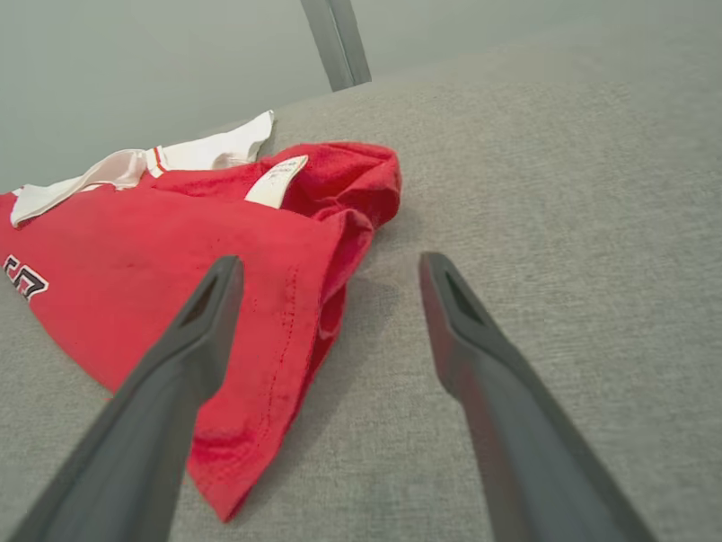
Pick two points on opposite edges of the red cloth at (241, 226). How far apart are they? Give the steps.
Real size ≈ 17.3 cm
Opposite edges: (87, 371), (331, 143)
Size in pixels = sqrt((331 - 87)^2 + (371 - 143)^2) = 334 px
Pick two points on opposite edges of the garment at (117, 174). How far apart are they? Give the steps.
Real size ≈ 23.1 cm
Opposite edges: (15, 202), (270, 133)
Size in pixels = sqrt((270 - 15)^2 + (202 - 133)^2) = 264 px
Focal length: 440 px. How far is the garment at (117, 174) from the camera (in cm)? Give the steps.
Depth = focal length * real size / size in pixels = 440 * 23.1 / 264 = 38.5 cm
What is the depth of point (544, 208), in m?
0.211
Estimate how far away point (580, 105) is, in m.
0.264
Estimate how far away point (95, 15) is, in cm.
71.0
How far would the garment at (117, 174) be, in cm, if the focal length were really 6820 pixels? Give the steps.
Depth = focal length * real size / size in pixels = 6820 * 23.1 / 264 = 596.8 cm
